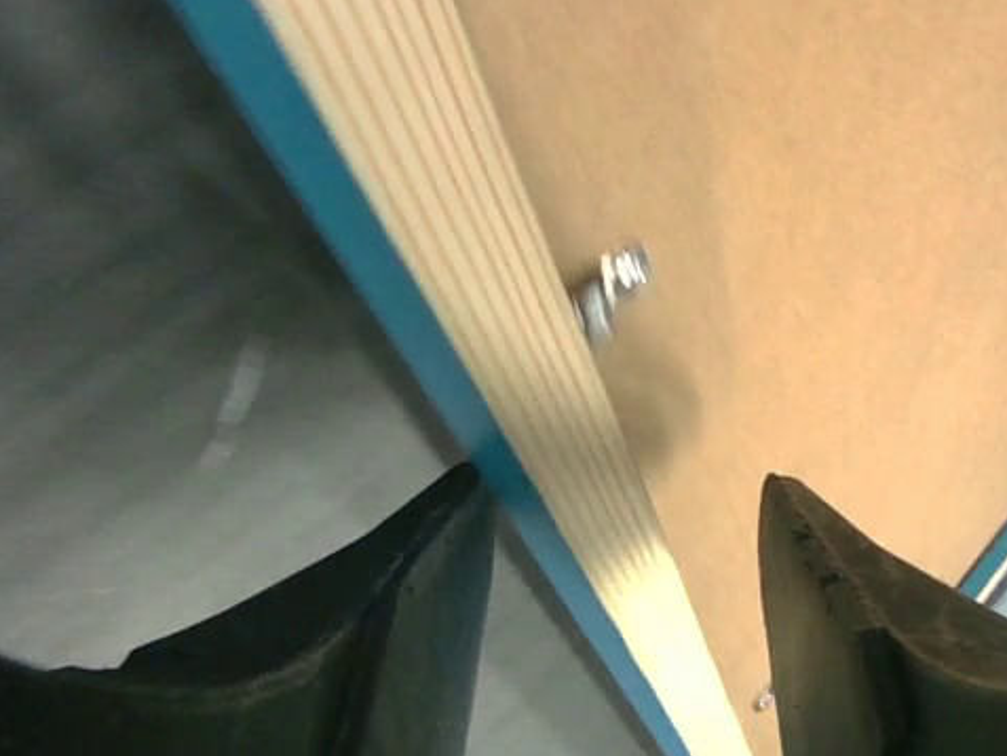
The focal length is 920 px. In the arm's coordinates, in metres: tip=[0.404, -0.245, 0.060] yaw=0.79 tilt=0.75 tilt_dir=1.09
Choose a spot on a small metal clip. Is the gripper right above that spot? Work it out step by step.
Small metal clip: at (611, 284)
Where the gripper would land: (612, 472)
Gap right in the picture ~ 0.014 m
Gap up in the picture ~ 0.023 m
Picture right, in the arm's axes = (cos(yaw), sin(yaw)) = (cos(0.79), sin(0.79)) = (0.704, 0.710)
Picture up, in the arm's axes = (-sin(yaw), cos(yaw)) = (-0.710, 0.704)
Move = gap right * picture right + gap up * picture up = 0.014 * (0.704, 0.710) + 0.023 * (-0.710, 0.704) = (-0.006, 0.026) m
Target = tip + move = (0.404, -0.245) + (-0.006, 0.026) = (0.398, -0.219) m
Length of the move = sqrt((-0.006)**2 + 0.026**2) = 0.027 m
Lined up (within 0.02 m)? 0.027 >= 0.02, so no
